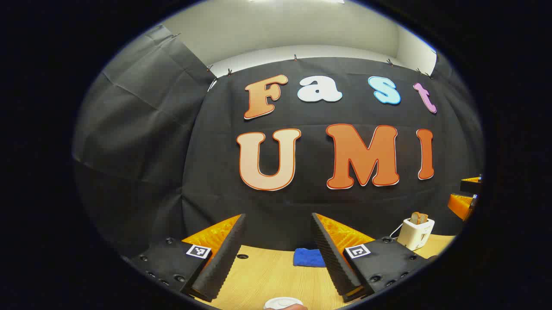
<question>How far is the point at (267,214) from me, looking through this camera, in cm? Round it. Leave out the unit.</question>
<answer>60</answer>
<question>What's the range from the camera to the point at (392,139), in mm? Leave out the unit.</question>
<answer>478</answer>
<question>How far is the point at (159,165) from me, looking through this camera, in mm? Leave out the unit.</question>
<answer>485</answer>
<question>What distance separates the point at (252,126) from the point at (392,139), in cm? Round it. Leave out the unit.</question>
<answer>72</answer>
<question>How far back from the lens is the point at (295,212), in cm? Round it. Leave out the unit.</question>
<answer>58</answer>
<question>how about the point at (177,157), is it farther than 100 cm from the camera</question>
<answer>no</answer>
